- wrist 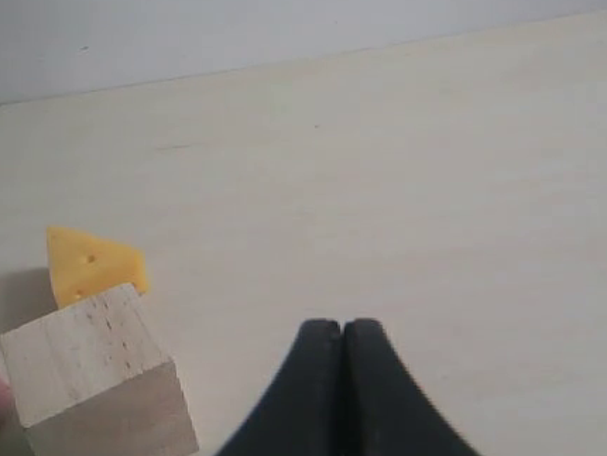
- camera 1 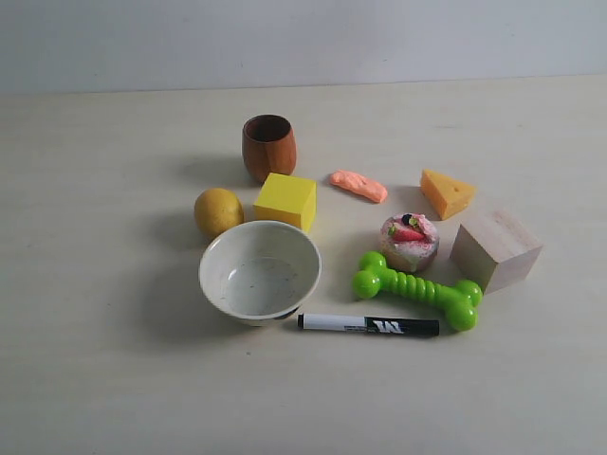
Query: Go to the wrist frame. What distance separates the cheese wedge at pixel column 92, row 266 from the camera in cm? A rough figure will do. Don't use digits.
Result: Forty centimetres.
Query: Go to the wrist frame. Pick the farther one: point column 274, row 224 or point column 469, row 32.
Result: Point column 469, row 32.
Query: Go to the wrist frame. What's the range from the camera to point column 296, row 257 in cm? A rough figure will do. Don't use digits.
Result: Forty-four centimetres.
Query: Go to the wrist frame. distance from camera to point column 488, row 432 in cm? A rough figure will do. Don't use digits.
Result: Thirty-two centimetres.
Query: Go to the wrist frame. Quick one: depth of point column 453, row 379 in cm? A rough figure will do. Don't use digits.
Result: Thirty-five centimetres.
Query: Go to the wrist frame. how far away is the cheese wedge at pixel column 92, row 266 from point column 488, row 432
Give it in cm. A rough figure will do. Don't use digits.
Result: Twenty-three centimetres.
